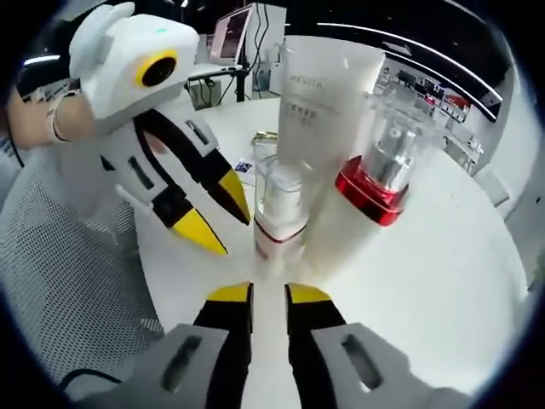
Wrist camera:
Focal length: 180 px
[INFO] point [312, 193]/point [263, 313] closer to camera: point [312, 193]
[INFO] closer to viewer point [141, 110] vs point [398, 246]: point [141, 110]
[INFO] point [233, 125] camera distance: 39.8 cm
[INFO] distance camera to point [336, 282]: 16.6 cm
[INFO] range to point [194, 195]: 23.6 cm
